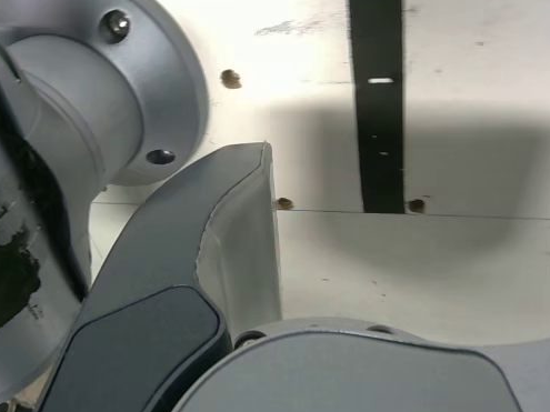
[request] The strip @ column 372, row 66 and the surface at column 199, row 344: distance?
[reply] Roughly 13.6 cm in a straight line.
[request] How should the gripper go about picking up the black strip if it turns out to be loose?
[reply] Lift it gently by one edge so that it doesn't bend or tear.
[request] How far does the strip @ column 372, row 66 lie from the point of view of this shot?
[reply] Its depth is about 16.7 cm.
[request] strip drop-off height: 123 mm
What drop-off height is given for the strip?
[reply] The drop-off height given for the strip is 123 mm.
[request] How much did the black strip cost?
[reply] The photo can't show that.
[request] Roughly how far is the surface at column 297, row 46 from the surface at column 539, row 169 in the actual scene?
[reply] Approximately 11.1 cm.
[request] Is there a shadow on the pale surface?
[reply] Yes, a soft shadow falls across the pale surface.
